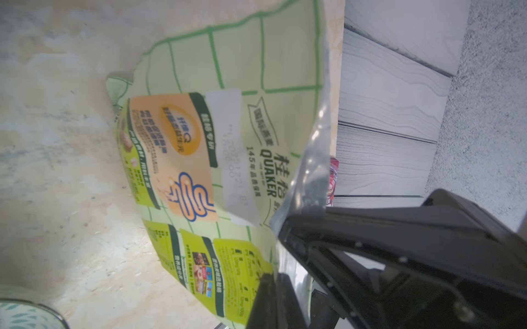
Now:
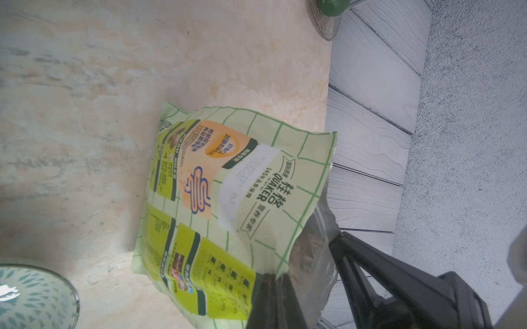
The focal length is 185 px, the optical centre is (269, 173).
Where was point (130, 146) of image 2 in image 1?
[99, 125]
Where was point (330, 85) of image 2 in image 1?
[345, 24]
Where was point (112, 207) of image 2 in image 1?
[94, 203]
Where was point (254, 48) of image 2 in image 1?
out of view
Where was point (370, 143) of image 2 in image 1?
[397, 95]
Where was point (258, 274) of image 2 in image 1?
moved
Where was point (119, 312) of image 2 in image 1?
[130, 313]
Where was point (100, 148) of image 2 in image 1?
[58, 132]
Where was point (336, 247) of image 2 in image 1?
moved
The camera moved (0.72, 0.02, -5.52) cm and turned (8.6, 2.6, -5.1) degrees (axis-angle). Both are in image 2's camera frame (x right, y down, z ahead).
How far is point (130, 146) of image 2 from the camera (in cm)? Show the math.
Match in image 1: (99, 125)
Lens distortion: small
With the camera's turn undone = (99, 125) rotated by (-8.6, -2.6, 5.1) degrees = (93, 137)
Shift in x = 93 − 130 = -37 px
Pixels from centre = 93 − 269 = -176 px
Depth = (focal length × move right − pixels from centre × move ahead) ÷ shift = (185 × 0.72 − (-176) × (-5.52)) ÷ (-37) = (133.2 − 971.52) ÷ (-37) = -838.32 ÷ (-37) = 22.7 cm
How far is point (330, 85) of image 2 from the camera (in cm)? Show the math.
Match in image 1: (345, 24)
Lens distortion: small, but non-square pixels can throw off triangulation
Depth ≈ 54.3 cm
